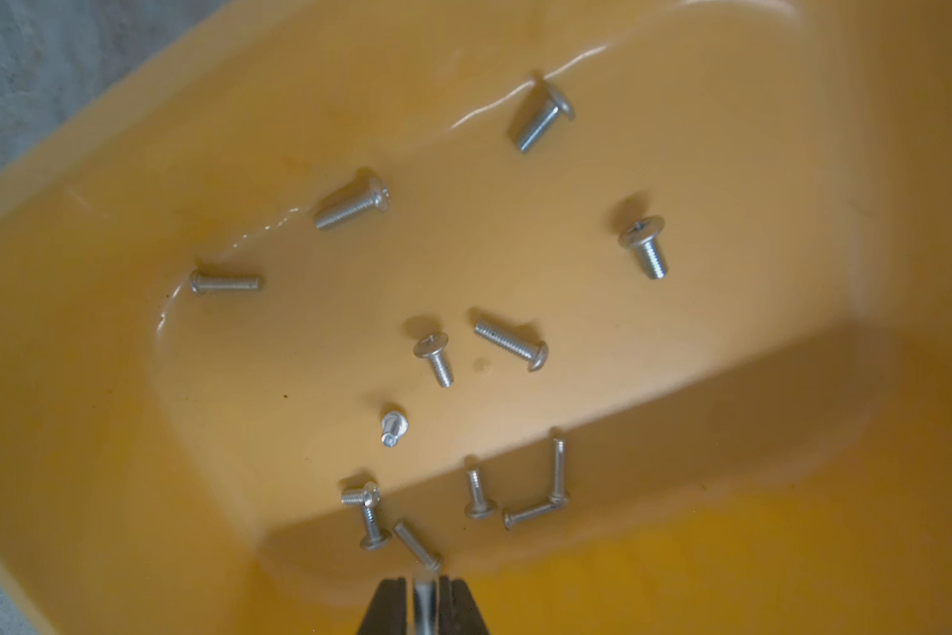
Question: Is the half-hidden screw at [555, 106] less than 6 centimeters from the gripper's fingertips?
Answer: Nope.

